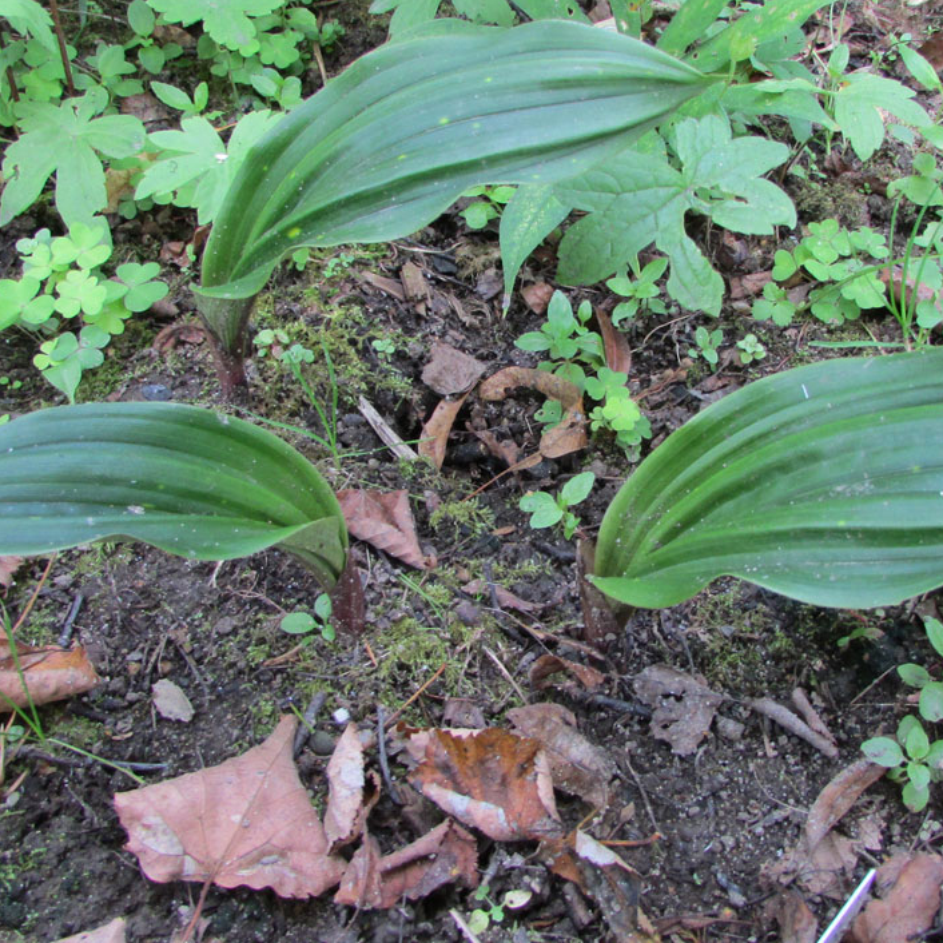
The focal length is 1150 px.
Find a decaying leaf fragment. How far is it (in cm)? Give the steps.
Pixel: (234, 826)
Opposite edges: (119, 819), (322, 828)
Apparent size = √((322 − 119)² + (828 − 819)²) = 203 px
Actual size ≈ 5.6 cm
Depth = focal length × actual size ÷ apparent size = 1150 × 5.6 ÷ 203 = 31.7 cm
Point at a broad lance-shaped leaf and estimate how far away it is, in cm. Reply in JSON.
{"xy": [939, 477], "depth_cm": 29.8}
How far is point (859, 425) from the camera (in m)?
0.31
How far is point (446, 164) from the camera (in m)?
0.34
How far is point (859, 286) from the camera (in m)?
0.44
